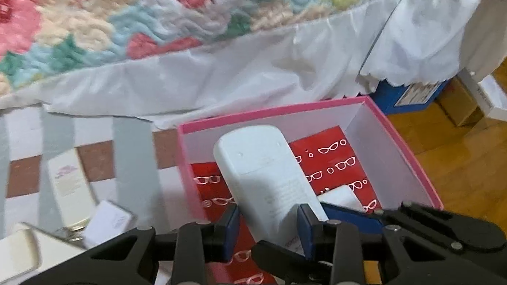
Q: Compared with the white remote-like box @ (266, 180), is the pink box @ (397, 179) on the right or the left in the picture?
Options: right | left
A: right
Q: Which is it for the pink box @ (397, 179) to reach the white remote-like box @ (266, 180): farther from the camera, or closer to it?
Options: closer | farther
A: closer
